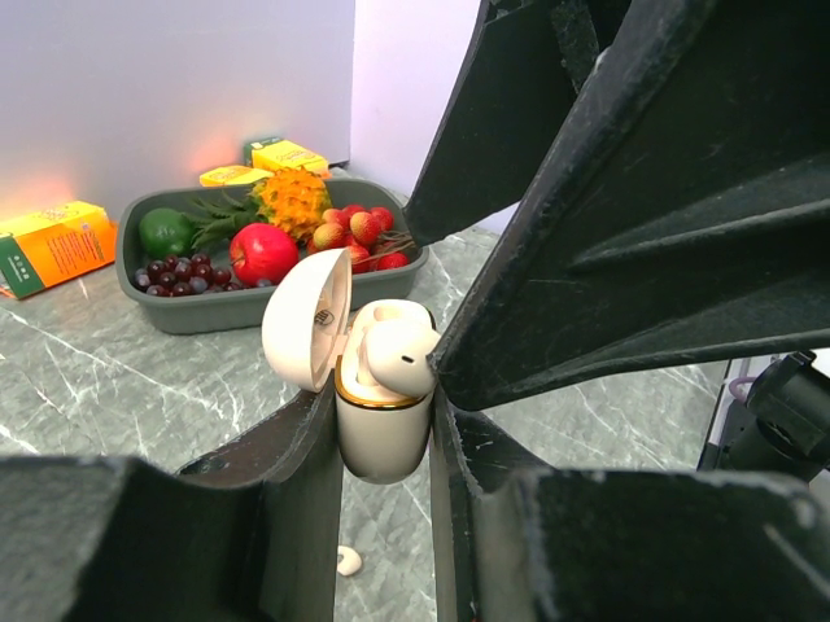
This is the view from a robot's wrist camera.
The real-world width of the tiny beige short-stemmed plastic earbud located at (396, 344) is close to 1.3 centimeters.
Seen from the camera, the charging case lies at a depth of 10.1 centimeters.
